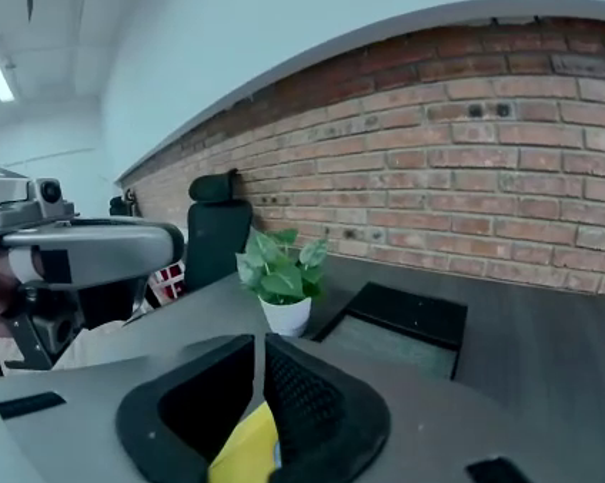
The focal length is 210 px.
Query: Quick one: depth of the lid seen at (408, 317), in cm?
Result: Approx. 34.9 centimetres.
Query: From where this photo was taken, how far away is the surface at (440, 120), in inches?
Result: Approx. 19.2 inches.
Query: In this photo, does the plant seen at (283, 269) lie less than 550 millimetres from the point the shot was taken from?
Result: Yes.
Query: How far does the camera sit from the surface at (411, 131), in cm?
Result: Approx. 53.9 centimetres.
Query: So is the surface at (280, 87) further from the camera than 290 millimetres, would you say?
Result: Yes.
